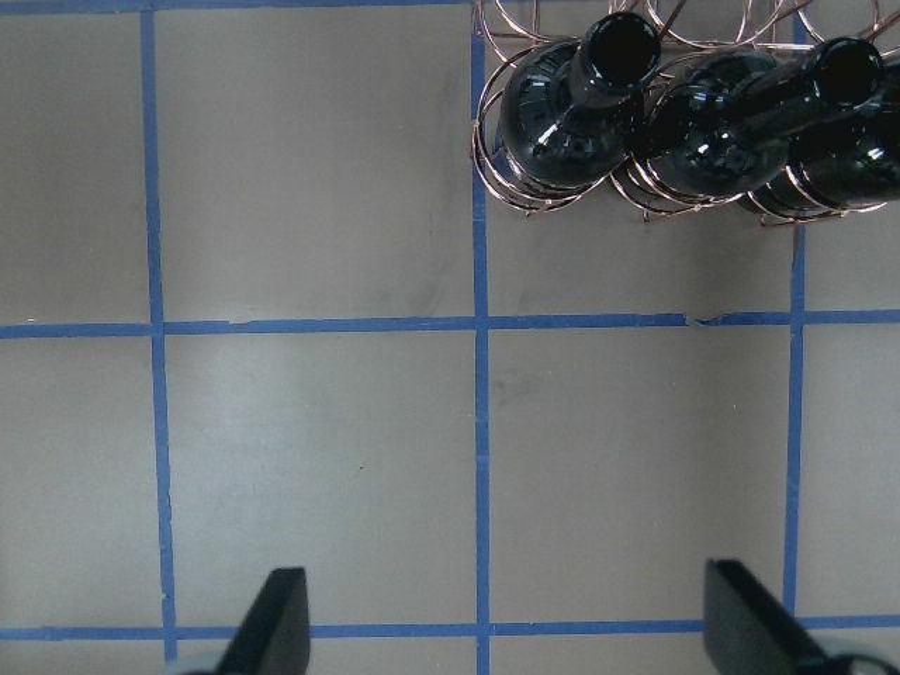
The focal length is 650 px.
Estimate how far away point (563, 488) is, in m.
0.495
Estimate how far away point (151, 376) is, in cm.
49.0
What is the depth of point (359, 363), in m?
0.489
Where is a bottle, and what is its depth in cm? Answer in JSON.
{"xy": [580, 144], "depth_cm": 30.5}
